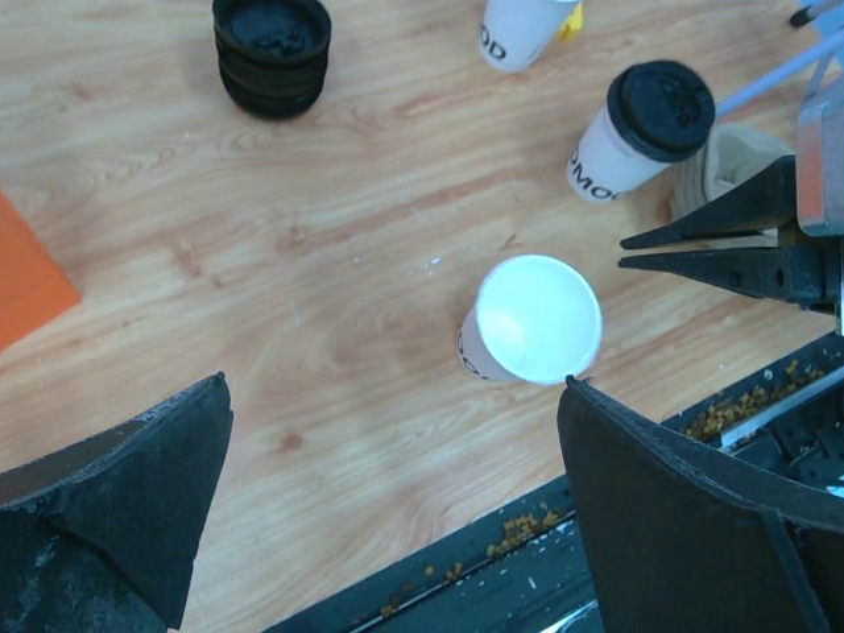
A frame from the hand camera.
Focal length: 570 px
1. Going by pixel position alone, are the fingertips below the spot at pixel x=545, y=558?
No.
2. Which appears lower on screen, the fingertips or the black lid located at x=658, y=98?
In the picture, the fingertips appear lower than the black lid located at x=658, y=98.
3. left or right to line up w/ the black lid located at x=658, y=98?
Horizontally, the black lid located at x=658, y=98 is offset from the gripper to the right.
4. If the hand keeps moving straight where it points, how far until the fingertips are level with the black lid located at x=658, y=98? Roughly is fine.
Along the gripper's pointing direction, the black lid located at x=658, y=98 lies ahead of the fingertips by 34 centimetres.
